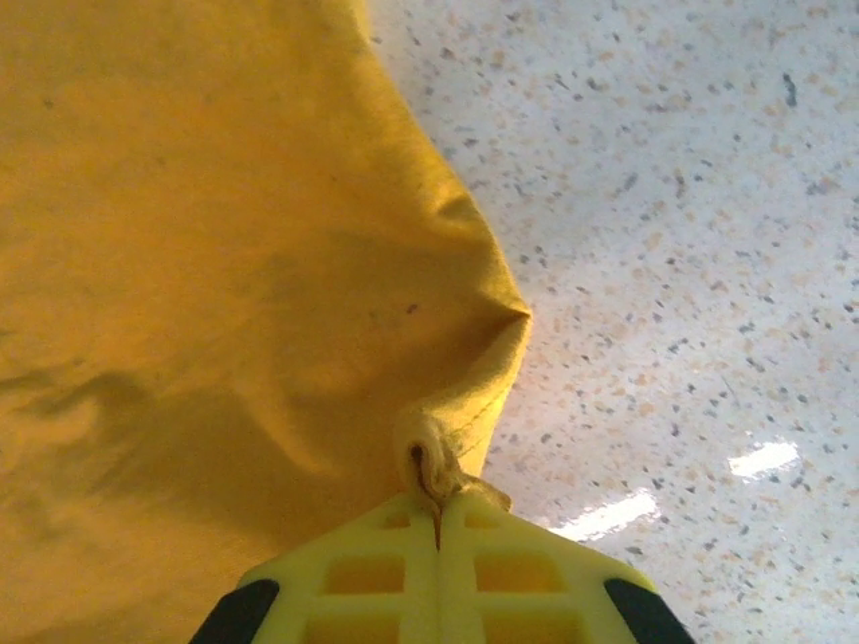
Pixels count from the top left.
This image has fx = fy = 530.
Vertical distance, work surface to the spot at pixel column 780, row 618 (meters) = 0.000
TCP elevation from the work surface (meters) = 0.068
